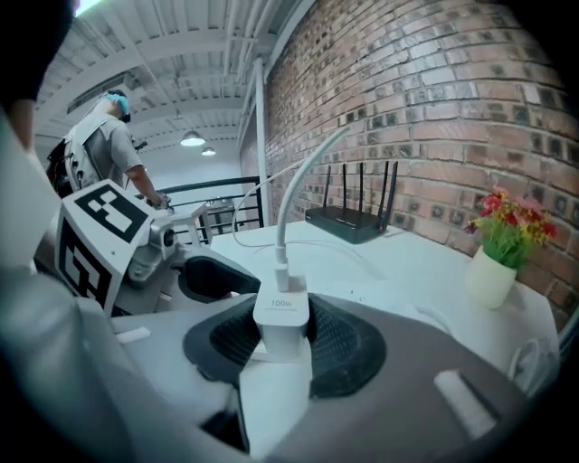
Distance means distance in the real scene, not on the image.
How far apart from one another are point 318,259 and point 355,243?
11.9 cm

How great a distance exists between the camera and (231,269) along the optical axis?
15.0cm

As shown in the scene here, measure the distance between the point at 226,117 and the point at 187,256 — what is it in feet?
15.12

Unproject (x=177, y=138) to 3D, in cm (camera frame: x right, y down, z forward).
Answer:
(-352.7, -284.0, 312.1)

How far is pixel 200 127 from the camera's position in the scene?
3261 mm

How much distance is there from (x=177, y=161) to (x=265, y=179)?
173.51 inches

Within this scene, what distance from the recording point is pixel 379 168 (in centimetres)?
43.6

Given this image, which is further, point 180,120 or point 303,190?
point 180,120

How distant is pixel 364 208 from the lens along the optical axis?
0.55m

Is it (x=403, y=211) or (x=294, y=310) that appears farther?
(x=403, y=211)

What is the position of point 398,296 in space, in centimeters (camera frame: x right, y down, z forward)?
(17.0, 10.6, 16.6)

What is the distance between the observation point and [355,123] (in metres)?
0.47

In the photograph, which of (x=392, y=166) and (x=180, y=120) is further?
(x=180, y=120)

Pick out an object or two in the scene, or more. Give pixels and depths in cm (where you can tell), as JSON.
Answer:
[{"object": "cable", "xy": [280, 217]}, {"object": "smooth white charger", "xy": [281, 312], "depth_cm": 7.6}]

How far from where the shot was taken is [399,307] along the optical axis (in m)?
0.15

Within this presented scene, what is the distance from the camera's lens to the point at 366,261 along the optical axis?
261 mm

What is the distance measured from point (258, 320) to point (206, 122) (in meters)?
4.93

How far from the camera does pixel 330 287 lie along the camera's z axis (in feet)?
0.68
